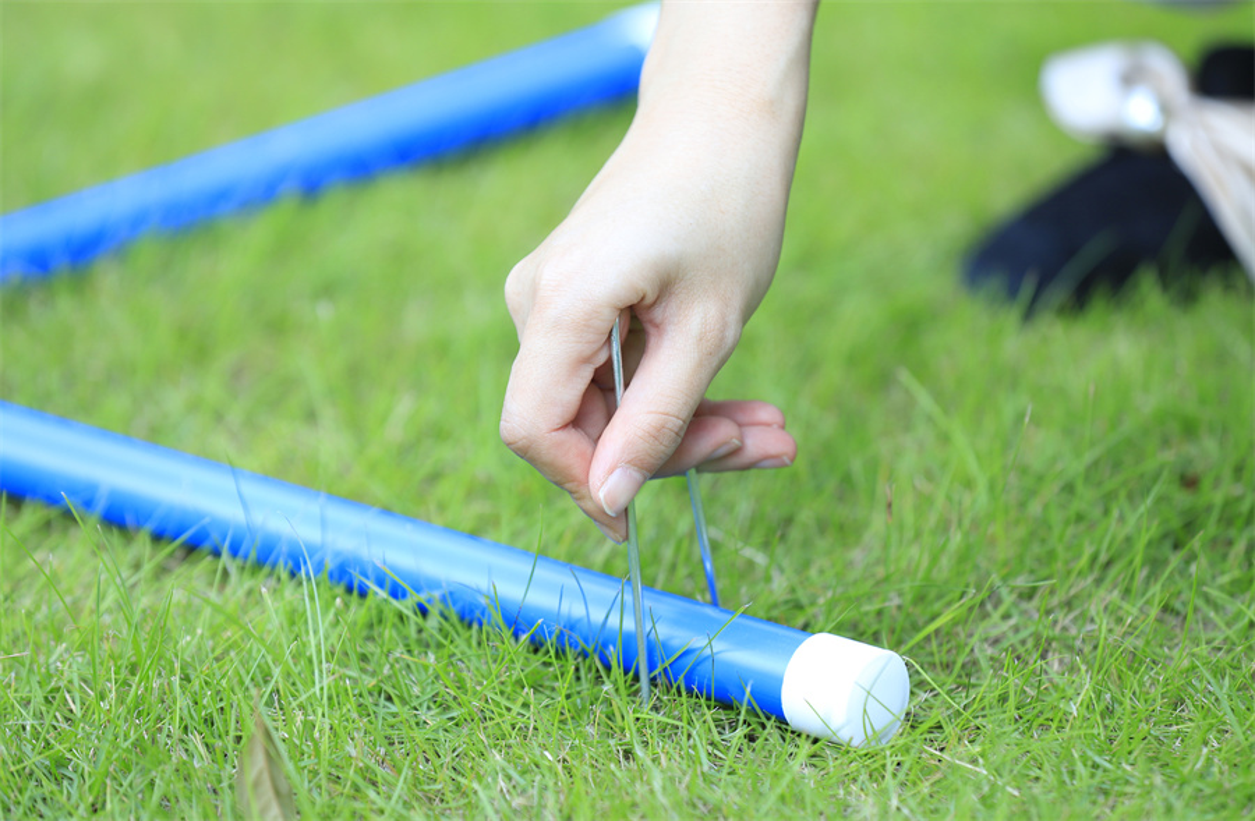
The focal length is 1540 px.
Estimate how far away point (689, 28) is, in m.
0.495
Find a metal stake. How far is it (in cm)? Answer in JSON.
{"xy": [630, 538], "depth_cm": 48.5}
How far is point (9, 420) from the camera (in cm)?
61.2
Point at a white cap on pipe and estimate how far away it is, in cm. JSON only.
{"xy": [845, 690], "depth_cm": 47.5}
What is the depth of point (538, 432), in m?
0.459
